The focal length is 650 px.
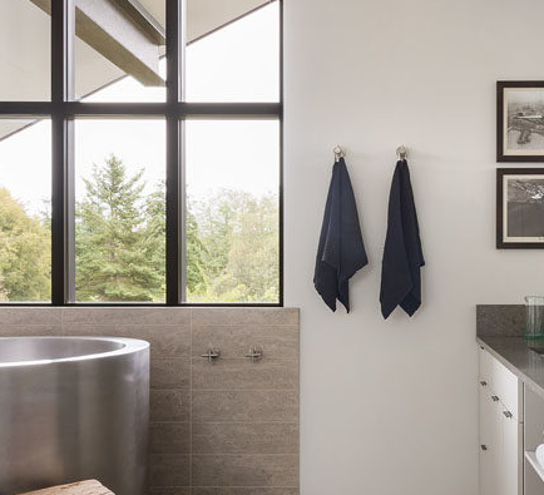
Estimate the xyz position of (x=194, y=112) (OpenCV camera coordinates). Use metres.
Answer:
(-0.36, -0.65, 3.28)

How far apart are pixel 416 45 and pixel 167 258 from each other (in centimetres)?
157

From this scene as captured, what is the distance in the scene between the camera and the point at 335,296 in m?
2.98

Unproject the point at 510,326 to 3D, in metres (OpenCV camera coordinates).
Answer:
(1.12, 0.37, 2.92)

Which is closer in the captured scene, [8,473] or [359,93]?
[8,473]

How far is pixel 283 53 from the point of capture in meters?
3.16

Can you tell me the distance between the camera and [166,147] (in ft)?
10.8

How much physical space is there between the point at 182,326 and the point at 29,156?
1163 millimetres

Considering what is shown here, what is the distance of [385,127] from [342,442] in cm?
151

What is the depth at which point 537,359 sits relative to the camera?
2217 millimetres

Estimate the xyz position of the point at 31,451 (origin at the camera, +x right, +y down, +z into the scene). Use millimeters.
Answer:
(-740, 640, 2084)

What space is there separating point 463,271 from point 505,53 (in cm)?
104

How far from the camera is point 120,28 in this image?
3.47 meters

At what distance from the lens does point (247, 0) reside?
3.32 metres

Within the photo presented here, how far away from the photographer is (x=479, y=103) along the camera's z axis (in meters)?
3.01

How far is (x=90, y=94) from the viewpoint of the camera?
11.1 ft

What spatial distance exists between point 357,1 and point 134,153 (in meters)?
1.31

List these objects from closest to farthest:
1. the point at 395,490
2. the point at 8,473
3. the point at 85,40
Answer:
1. the point at 8,473
2. the point at 395,490
3. the point at 85,40

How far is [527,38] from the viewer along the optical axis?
300 centimetres

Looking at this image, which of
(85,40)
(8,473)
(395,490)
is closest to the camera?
(8,473)

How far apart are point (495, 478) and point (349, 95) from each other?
183cm

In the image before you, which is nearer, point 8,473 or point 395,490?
point 8,473

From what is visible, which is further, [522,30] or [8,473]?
[522,30]
